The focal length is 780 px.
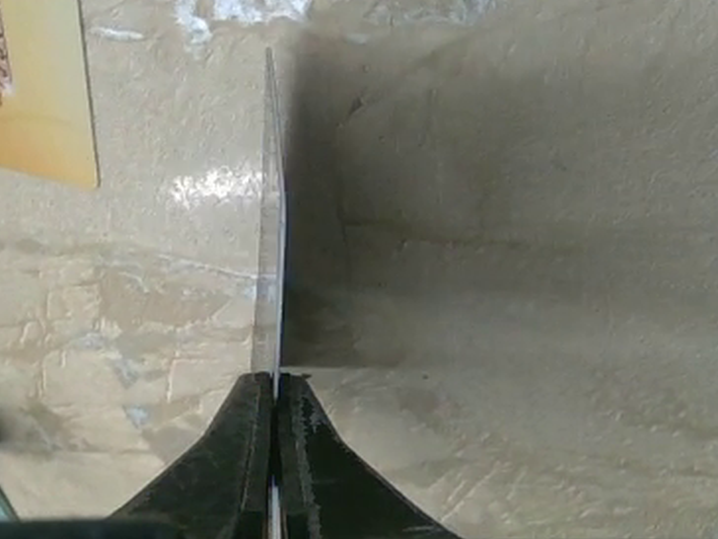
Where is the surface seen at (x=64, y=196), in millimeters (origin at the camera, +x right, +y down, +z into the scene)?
(-75, -18, 191)

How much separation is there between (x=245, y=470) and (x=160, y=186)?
0.331 feet

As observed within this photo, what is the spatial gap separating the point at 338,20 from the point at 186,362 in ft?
0.333

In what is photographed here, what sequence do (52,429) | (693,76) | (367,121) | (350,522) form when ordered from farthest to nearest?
(52,429) → (367,121) → (693,76) → (350,522)

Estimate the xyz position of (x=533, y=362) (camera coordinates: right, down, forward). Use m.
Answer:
(0.036, 0.020, 0.167)

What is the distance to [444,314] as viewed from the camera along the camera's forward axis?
0.554 feet

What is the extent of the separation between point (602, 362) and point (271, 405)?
0.241 feet

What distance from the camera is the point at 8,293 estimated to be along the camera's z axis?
216mm

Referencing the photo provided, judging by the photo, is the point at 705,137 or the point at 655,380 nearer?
the point at 705,137

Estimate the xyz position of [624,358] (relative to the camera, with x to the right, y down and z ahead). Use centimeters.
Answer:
(5.2, 1.8, 15.9)

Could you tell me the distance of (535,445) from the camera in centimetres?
17.7

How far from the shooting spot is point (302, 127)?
6.24 inches

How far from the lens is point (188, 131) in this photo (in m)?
0.168

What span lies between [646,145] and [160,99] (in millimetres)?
98

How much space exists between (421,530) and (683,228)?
8.9cm

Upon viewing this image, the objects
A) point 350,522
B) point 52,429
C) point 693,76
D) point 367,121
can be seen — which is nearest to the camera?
point 350,522

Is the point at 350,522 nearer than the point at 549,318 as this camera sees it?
Yes

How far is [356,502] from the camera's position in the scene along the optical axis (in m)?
0.085

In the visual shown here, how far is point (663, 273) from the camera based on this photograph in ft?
0.485

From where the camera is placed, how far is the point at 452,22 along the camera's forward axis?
0.455 feet

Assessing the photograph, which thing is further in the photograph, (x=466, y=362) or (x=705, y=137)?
(x=466, y=362)

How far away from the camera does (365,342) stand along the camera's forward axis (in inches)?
7.08

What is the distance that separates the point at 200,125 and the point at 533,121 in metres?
0.070
